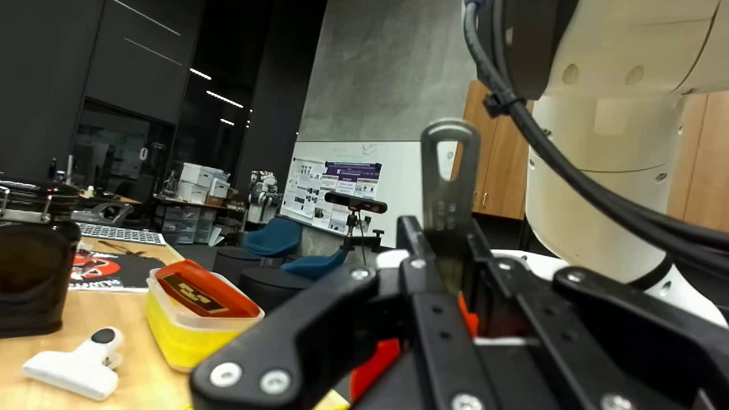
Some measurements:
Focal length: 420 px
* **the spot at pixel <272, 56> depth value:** 6.71 meters.
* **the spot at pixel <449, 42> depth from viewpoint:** 4.37 meters.
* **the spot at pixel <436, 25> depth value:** 4.56 meters.
